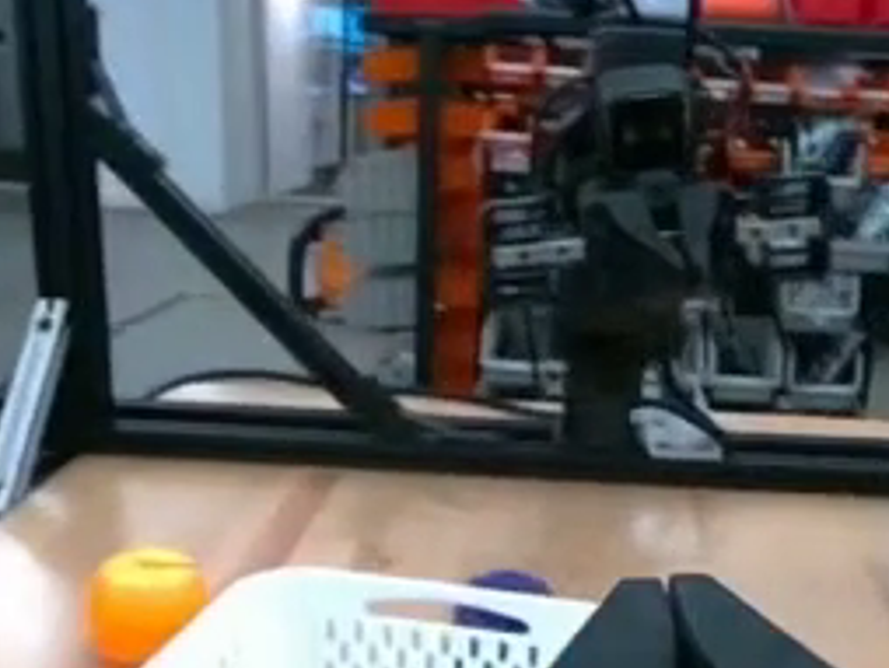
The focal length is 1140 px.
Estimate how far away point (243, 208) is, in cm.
489.3
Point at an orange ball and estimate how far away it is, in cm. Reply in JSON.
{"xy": [145, 592], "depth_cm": 50.2}
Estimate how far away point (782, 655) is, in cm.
8.4
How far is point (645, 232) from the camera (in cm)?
55.9
